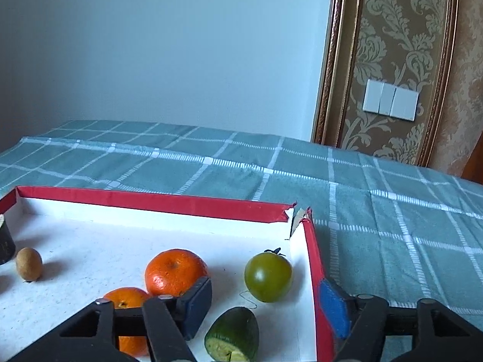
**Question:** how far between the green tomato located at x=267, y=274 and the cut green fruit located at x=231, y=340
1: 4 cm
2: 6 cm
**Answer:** 2

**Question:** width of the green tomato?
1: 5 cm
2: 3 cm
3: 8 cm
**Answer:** 2

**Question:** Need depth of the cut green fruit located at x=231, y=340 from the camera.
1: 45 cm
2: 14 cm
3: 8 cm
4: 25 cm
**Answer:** 2

